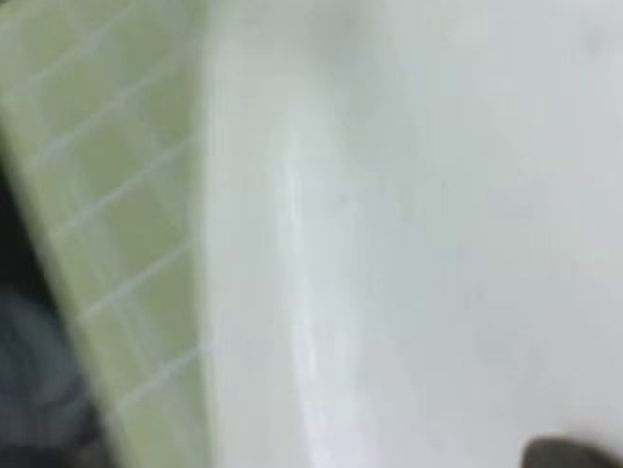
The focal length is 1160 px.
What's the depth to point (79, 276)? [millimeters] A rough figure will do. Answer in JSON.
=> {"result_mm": 483}
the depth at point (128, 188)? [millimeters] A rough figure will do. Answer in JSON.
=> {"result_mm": 493}
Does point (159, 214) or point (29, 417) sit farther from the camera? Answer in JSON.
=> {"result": "point (29, 417)"}
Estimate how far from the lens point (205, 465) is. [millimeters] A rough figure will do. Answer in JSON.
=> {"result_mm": 429}
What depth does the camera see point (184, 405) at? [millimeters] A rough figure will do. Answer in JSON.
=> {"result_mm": 440}
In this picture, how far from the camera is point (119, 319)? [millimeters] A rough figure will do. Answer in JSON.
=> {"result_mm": 466}
